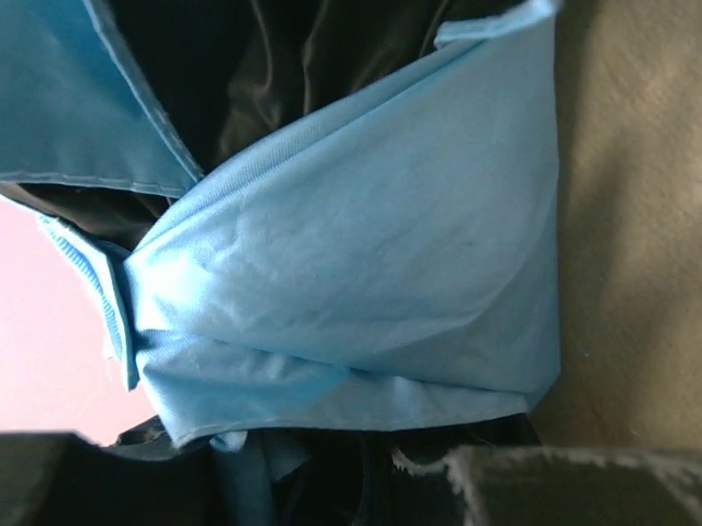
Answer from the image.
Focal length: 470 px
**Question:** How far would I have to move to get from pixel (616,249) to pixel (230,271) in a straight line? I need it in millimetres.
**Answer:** roughly 69 millimetres

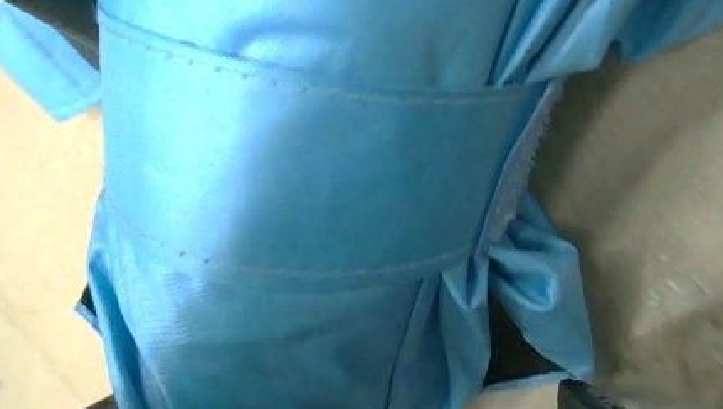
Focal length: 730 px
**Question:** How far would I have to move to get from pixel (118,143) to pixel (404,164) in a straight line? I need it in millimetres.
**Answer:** roughly 40 millimetres

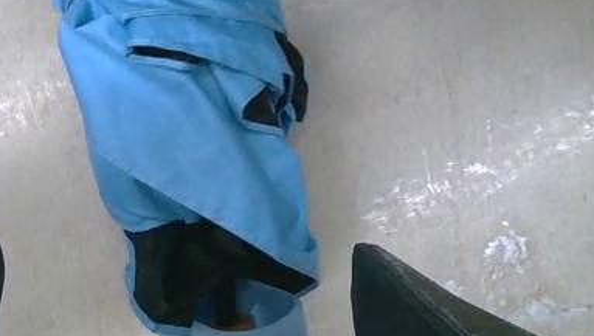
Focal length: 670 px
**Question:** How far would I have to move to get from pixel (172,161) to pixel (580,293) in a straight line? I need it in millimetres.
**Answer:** roughly 142 millimetres

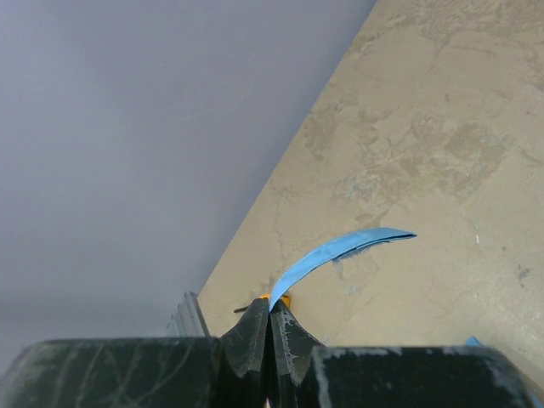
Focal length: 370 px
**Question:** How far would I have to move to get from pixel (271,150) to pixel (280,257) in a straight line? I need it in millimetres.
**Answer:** roughly 234 millimetres

